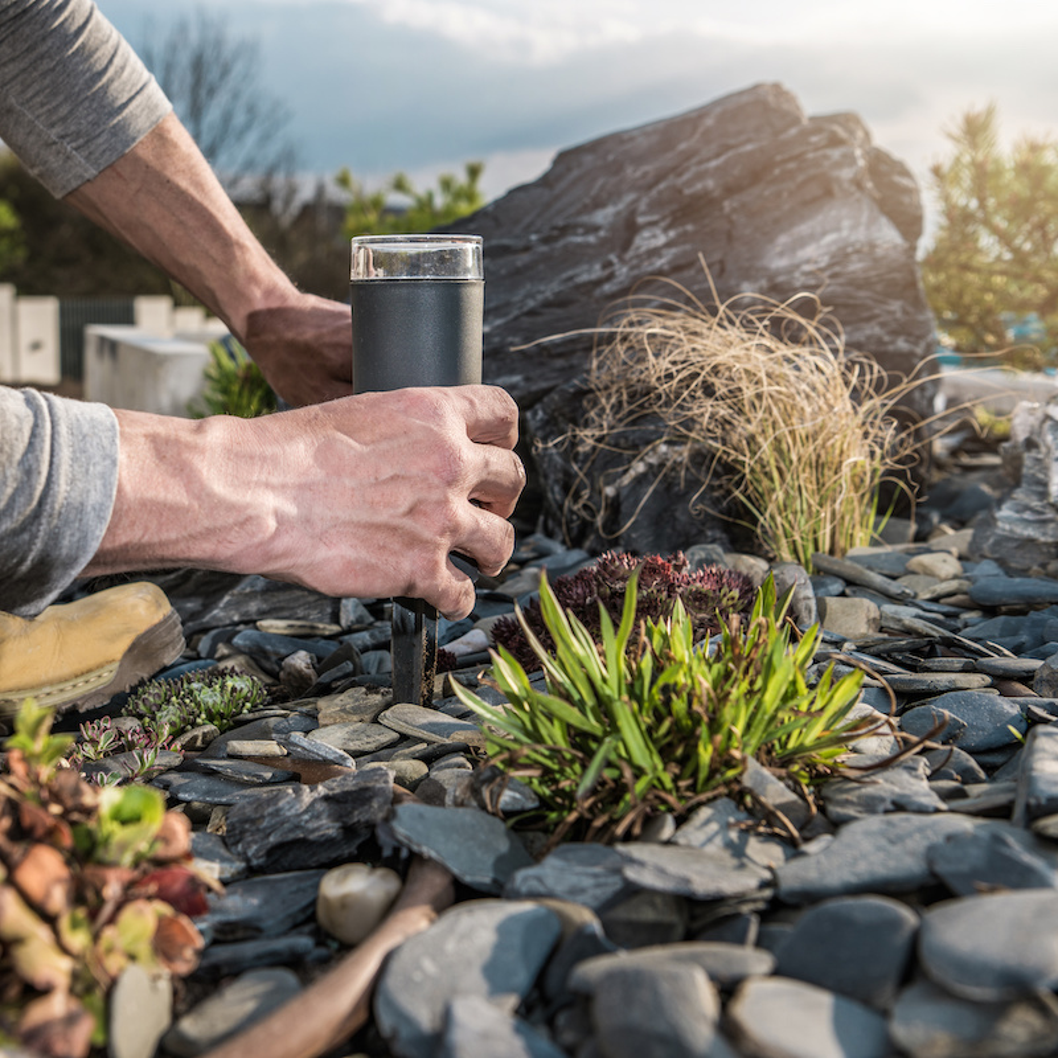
The span of the flat stone at (x=869, y=857) along its longest direction is 8 cm.
Between the green foliage at (x=660, y=713) and the yellow leather work boot at (x=11, y=644), the one that comes first in depth is the green foliage.
The flat stone at (x=869, y=857) is at a depth of 59 cm.
